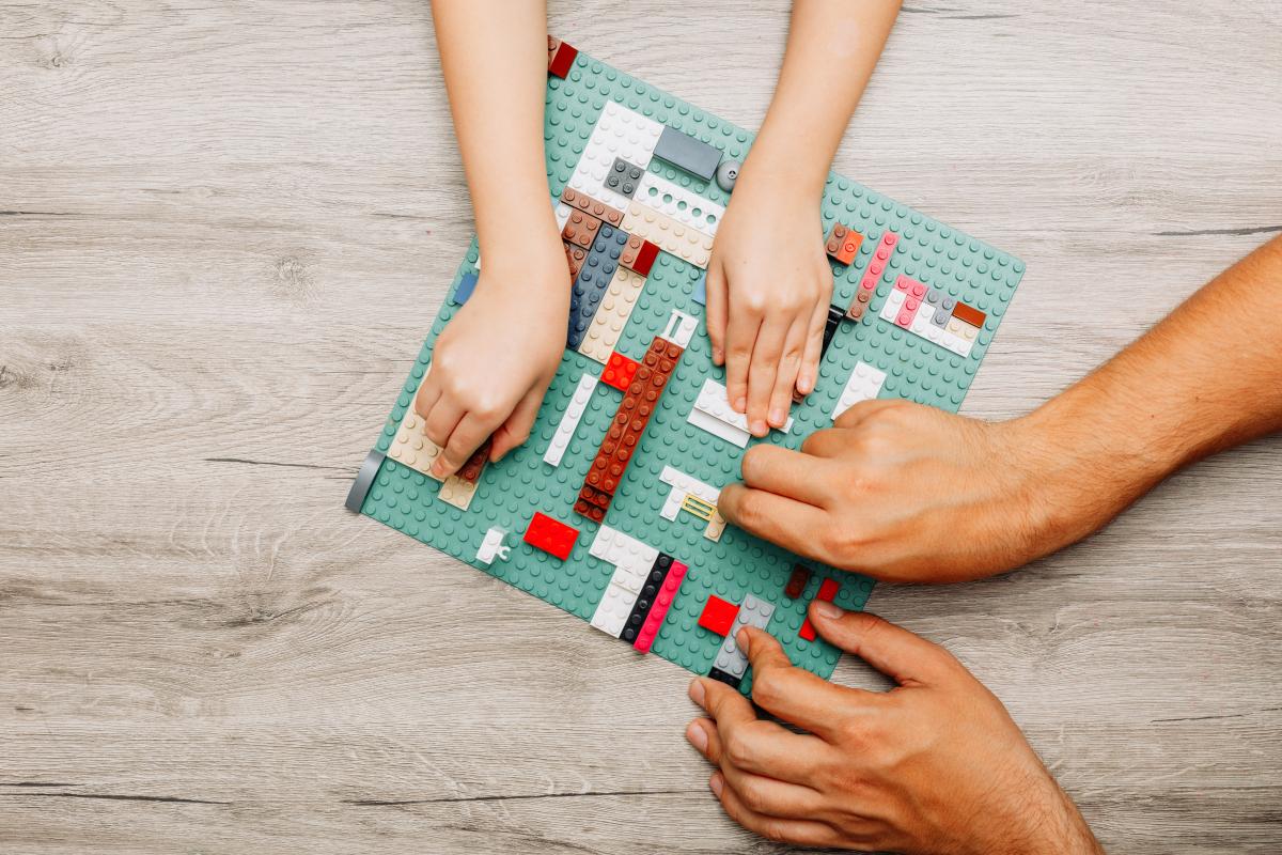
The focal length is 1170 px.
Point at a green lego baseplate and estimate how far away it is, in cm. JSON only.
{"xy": [681, 391], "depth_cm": 57.8}
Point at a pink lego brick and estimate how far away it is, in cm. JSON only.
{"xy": [660, 606], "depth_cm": 57.4}
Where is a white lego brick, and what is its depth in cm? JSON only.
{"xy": [724, 412], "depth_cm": 57.6}
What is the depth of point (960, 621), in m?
0.584
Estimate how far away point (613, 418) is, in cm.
57.5
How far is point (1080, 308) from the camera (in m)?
0.584
